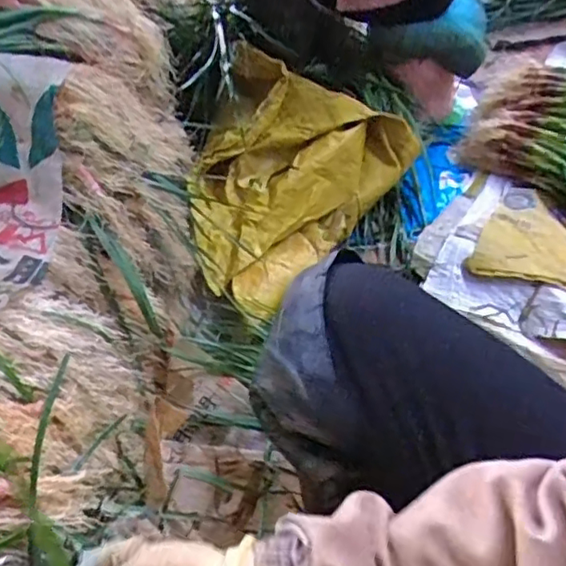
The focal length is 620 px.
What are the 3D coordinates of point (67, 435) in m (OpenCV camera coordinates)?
(-0.179, 0.127, 0.522)

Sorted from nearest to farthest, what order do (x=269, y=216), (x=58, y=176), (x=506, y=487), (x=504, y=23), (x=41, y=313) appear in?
(x=506, y=487)
(x=41, y=313)
(x=58, y=176)
(x=269, y=216)
(x=504, y=23)

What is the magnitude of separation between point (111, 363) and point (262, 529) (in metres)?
0.231

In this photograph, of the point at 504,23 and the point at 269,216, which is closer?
the point at 269,216

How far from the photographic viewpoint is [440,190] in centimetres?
117.8

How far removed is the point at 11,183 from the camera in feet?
2.305

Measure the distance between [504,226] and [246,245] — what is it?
1.423 feet

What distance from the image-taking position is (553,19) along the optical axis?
1.495 meters

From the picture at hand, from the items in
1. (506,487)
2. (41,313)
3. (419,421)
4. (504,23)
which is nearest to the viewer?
(506,487)

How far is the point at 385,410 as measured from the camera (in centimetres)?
46.2

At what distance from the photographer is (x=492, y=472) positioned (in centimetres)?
38.0

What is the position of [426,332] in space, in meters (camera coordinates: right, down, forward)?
(0.110, 0.038, 0.480)

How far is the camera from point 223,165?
1.040m

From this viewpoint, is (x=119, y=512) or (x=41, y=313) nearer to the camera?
(x=119, y=512)

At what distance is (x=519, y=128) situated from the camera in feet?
3.736

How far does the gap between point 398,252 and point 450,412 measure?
0.653 metres

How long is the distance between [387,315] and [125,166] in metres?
0.445

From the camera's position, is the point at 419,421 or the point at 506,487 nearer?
the point at 506,487

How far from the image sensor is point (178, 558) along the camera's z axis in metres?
0.354

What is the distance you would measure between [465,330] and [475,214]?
25.45 inches

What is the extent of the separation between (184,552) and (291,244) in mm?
695

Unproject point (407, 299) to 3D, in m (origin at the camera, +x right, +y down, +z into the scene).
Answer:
(0.099, 0.013, 0.497)

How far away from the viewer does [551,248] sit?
3.250 feet
